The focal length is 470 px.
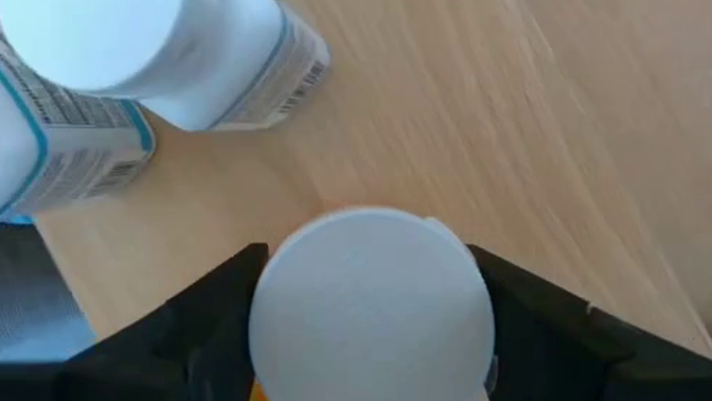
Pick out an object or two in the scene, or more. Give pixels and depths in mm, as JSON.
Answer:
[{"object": "white-capped bottle", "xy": [369, 319], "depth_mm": 86}]

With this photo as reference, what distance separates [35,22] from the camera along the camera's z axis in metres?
0.077

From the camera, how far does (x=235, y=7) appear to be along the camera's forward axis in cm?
8.8

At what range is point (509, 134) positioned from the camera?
0.488 feet

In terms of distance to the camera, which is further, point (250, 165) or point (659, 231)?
point (659, 231)

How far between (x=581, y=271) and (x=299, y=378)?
0.344 feet

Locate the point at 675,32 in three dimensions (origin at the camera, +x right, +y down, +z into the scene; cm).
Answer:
(11.8, -6.2, 17.7)

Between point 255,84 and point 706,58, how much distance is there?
0.556ft

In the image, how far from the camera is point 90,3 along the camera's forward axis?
7.5 centimetres

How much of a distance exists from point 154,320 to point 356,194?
0.326 feet

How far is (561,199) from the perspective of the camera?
150 millimetres

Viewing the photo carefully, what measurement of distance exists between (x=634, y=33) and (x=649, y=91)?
0.022 m

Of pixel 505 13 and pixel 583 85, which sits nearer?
pixel 505 13

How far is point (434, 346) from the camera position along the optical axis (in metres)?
0.086

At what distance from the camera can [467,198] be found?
0.504 ft

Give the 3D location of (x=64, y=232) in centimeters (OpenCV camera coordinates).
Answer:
(-11.4, 1.3, 17.7)

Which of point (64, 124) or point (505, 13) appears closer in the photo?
point (64, 124)

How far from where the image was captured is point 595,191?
0.148 metres
